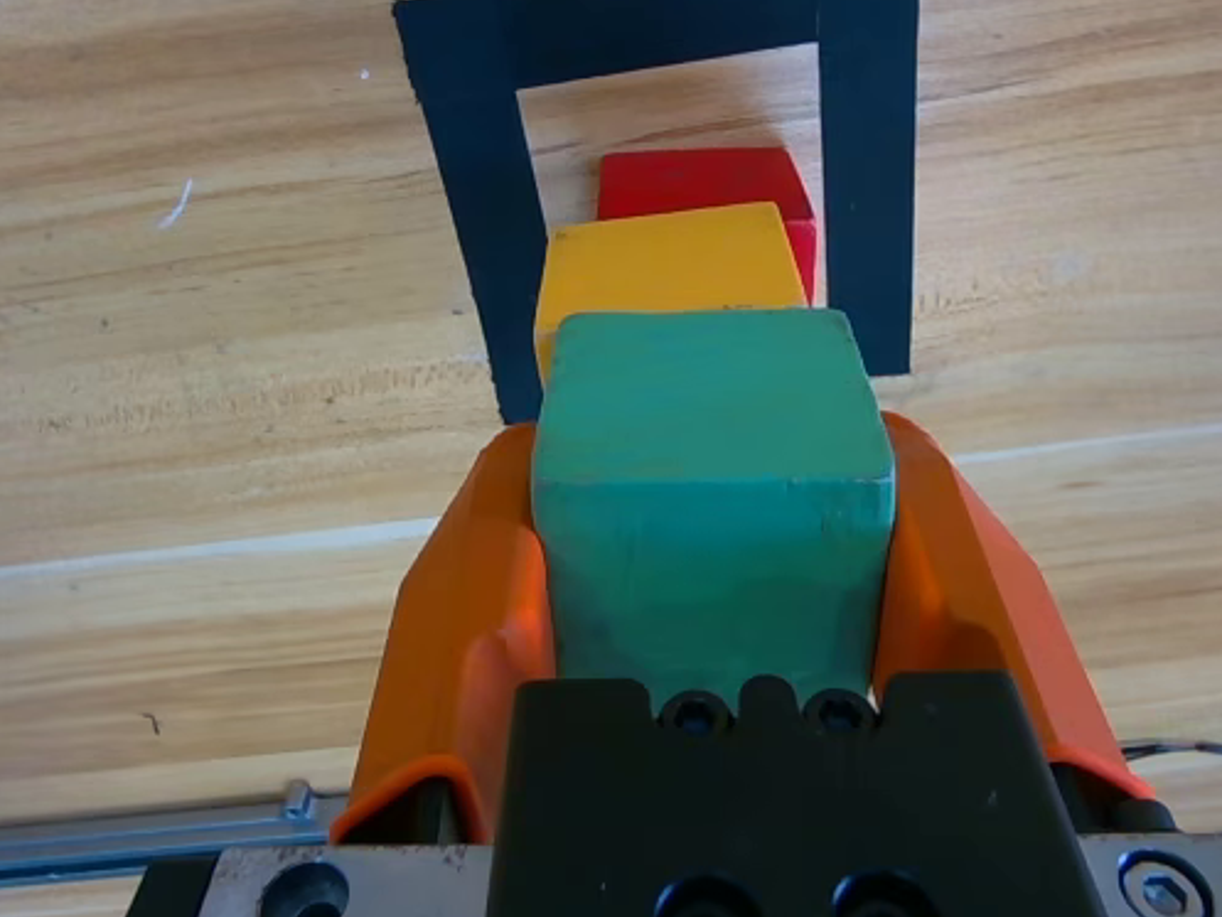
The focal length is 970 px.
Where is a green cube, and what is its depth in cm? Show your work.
Position in the image: (711, 468)
Endpoints: (535, 513), (896, 504)
Size in the image = sqrt((896 - 535)^2 + (513 - 504)^2) = 361 px
True size ≈ 4.1 cm
Distance = focal length * true size / size in the image = 970 * 4.1 / 361 = 11.0 cm
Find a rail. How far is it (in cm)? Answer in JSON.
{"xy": [77, 839], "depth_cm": 33.0}
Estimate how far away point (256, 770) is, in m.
0.323
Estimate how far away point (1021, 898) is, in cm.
6.2
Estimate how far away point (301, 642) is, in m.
0.289
